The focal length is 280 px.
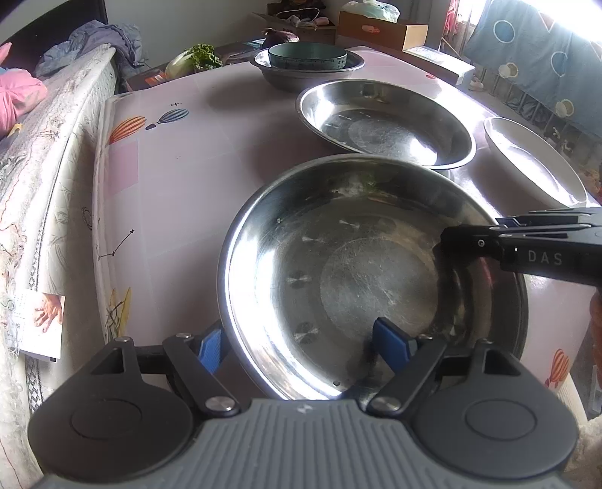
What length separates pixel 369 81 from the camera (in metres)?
0.300

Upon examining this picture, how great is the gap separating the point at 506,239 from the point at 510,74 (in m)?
2.606

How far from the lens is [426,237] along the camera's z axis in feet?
0.627

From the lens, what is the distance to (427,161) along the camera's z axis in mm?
265

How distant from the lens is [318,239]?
0.611ft

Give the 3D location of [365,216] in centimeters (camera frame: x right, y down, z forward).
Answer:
(4.5, -2.9, 19.7)

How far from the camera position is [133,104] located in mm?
357

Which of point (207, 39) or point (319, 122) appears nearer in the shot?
point (319, 122)

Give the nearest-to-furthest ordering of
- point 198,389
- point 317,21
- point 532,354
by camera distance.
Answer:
point 198,389 < point 532,354 < point 317,21

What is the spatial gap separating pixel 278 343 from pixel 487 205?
243 mm

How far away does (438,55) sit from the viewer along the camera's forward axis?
895 mm

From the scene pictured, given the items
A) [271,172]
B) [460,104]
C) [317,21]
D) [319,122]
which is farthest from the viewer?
[317,21]

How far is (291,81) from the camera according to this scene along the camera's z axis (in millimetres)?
323

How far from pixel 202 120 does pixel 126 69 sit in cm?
137.1

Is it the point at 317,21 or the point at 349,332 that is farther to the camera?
the point at 317,21

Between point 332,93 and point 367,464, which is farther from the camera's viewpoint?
point 332,93

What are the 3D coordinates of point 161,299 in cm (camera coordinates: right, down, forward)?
(-9.8, 2.9, 17.5)

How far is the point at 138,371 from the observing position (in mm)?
67

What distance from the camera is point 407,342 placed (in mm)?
100

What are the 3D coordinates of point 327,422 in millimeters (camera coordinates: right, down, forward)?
(5, 37, 54)

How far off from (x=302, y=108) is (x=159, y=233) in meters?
0.178

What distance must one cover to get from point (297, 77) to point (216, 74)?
0.200m

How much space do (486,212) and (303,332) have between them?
5.84 inches
